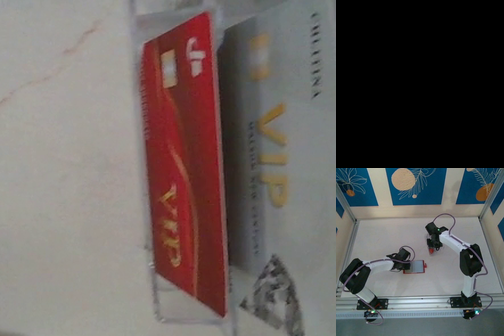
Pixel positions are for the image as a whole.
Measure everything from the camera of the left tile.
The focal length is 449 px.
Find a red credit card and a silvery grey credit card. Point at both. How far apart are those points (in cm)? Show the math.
Red credit card: at (182, 164), depth ≈ 14.5 cm
Silvery grey credit card: at (283, 164), depth ≈ 11.7 cm
Difference in the image plane ≈ 2.4 cm
Depth difference = 14.5 − 11.7 = 2.8 cm
Distance = √(difference in the image plane² + depth difference²) = √(2.4² + 2.8²) = 3.7 cm
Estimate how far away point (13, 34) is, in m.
0.17
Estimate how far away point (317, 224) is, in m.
0.11
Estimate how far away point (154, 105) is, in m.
0.16
